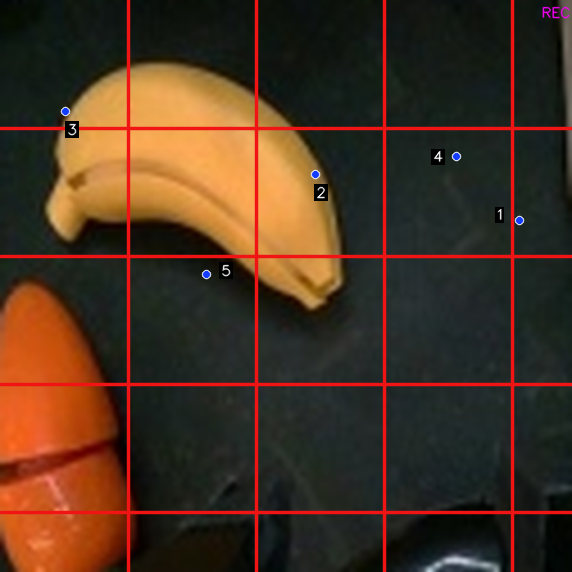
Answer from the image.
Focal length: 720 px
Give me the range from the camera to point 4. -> Point 4 has a depth from the camera of 0.212 meters.
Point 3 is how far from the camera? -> The estimated depth of point 3 from the camera is 0.238 meters.
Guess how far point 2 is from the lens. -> From the viewpoint of this photo, point 2 is 0.198 meters away.
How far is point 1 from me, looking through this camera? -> From the viewpoint of this photo, point 1 is 0.205 meters away.
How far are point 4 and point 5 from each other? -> A straight line from point 4 to point 5 would be 0.079 meters long.
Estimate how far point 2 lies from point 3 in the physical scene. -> In the real scene, point 3 and point 2 are separated by 0.088 meters, point to point.
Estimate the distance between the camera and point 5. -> By my estimate, point 5 is 0.219 meters from the camera.
